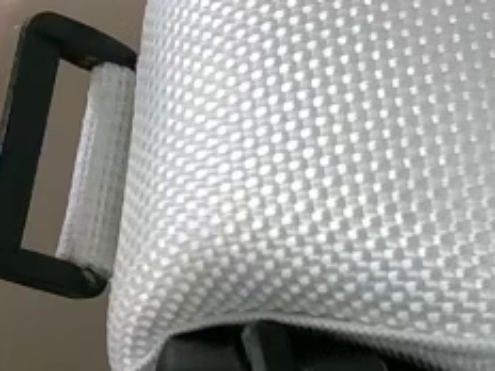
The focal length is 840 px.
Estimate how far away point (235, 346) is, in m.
0.076
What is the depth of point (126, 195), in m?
0.092
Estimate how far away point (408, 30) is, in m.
0.076
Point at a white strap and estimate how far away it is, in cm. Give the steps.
Position in the image: (105, 137)
Edges: (84, 266), (117, 66)
Apparent span = sqrt((117 - 84)^2 + (266 - 66)^2) = 203 px
True span: about 2.9 cm
Distance from the camera = focal length * true span / apparent span = 840 * 2.9 / 203 = 12.0 cm
